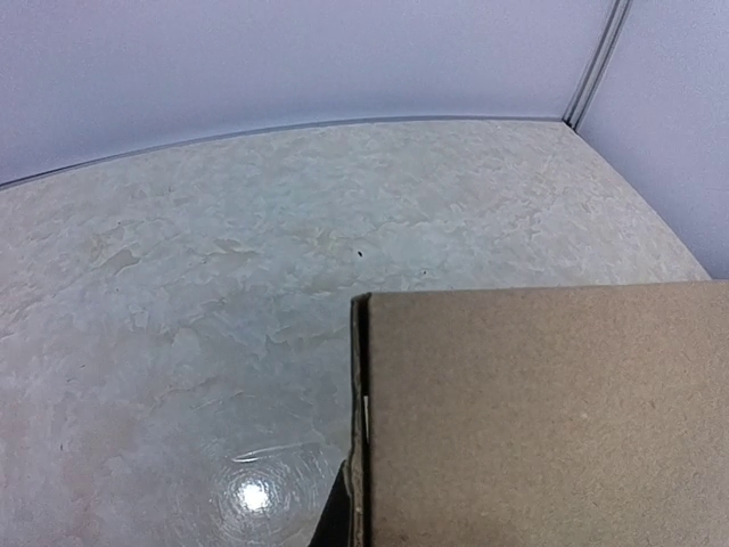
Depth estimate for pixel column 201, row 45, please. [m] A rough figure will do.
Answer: 0.42 metres
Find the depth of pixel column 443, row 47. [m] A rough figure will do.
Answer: 0.55 metres
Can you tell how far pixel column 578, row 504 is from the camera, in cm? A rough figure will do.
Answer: 5 centimetres
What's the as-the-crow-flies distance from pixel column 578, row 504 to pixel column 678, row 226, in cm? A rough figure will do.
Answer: 76 centimetres
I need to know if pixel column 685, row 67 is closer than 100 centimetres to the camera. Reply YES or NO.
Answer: YES
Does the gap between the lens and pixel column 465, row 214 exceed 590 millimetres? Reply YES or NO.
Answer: NO
